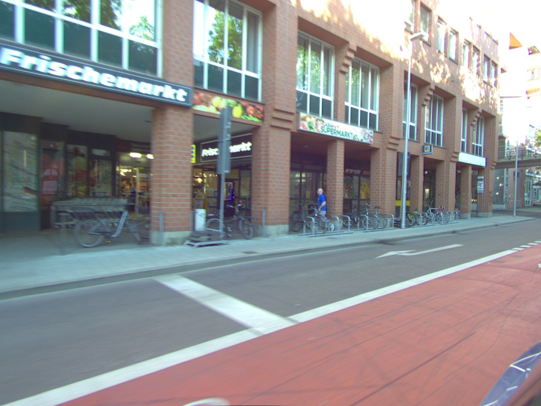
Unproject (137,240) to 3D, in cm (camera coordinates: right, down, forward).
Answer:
(-381, 103, 943)

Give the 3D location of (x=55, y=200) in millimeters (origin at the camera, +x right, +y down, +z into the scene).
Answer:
(-7593, -85, 11432)

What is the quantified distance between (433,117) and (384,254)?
47.6 feet

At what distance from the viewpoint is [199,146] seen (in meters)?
14.6

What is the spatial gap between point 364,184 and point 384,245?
1204 cm

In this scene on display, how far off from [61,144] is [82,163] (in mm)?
1401

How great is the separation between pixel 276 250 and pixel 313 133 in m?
5.91

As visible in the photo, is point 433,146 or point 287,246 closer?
point 287,246

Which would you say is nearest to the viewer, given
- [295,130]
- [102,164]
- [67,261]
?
[67,261]

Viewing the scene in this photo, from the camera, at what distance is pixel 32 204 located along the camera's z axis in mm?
10223

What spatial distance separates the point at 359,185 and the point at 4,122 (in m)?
18.6

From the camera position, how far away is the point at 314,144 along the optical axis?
628 inches

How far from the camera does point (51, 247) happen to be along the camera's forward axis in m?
7.88

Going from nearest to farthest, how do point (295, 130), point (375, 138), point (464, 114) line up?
point (295, 130), point (375, 138), point (464, 114)

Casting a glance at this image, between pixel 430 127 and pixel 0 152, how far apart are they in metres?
22.8

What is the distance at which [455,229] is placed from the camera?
1662 cm

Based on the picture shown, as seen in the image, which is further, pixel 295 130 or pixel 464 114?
pixel 464 114

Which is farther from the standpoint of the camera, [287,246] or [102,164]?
[102,164]

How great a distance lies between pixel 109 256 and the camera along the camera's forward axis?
23.7 feet

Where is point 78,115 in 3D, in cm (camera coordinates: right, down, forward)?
(-593, -260, 1002)

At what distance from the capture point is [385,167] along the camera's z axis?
643 inches

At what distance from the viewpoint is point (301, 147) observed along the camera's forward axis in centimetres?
1670

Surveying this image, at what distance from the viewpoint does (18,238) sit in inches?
344
